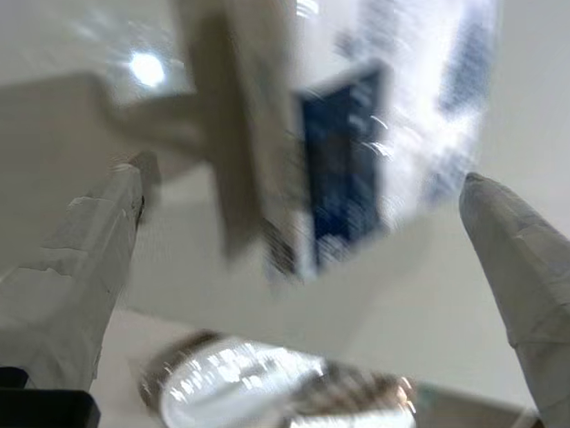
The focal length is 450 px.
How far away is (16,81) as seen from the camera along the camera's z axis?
0.159m

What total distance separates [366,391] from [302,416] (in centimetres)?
10.7

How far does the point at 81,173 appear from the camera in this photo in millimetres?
177

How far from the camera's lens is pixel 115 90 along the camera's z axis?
0.177m

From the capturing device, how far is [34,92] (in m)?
0.163

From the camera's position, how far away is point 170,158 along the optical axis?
0.195 meters

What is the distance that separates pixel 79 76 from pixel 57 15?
2.2 centimetres

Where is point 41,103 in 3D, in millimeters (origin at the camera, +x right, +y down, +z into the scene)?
(-93, -42, 165)

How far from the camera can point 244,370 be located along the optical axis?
505 millimetres

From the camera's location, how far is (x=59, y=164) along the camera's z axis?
0.568 ft

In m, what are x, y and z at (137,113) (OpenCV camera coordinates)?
(-0.061, -0.042, 0.183)

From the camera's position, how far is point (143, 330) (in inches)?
17.52

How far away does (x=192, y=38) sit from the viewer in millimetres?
183

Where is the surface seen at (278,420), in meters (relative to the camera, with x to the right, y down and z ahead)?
(-0.010, 0.295, 0.645)
